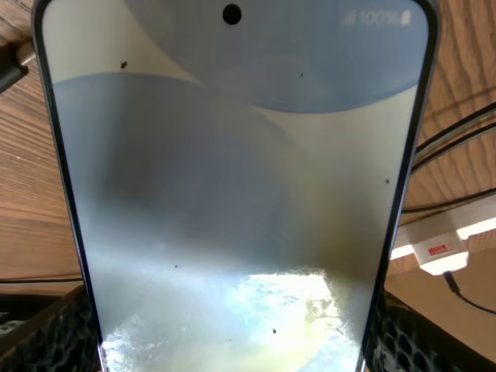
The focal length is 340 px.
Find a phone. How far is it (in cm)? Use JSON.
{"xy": [236, 107], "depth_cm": 6.4}
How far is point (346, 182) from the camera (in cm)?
6.9
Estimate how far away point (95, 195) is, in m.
0.072
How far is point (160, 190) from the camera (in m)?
0.071
